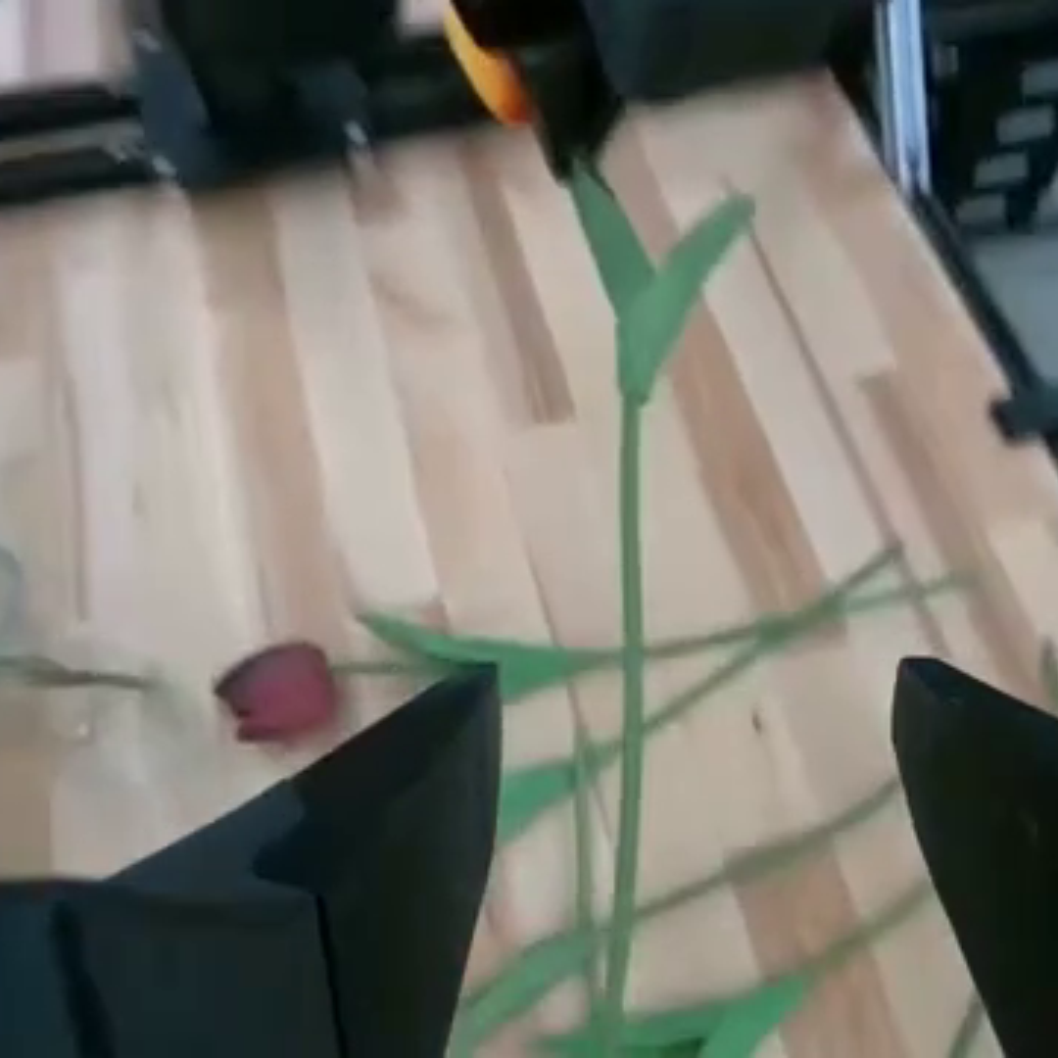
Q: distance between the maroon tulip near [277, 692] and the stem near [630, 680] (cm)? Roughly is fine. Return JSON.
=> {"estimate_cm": 15}
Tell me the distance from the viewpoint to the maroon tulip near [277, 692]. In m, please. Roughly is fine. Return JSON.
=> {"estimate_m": 0.39}
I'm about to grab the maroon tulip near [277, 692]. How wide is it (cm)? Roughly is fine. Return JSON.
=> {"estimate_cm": 4}
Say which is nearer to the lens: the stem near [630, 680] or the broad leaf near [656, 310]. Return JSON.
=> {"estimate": "broad leaf"}
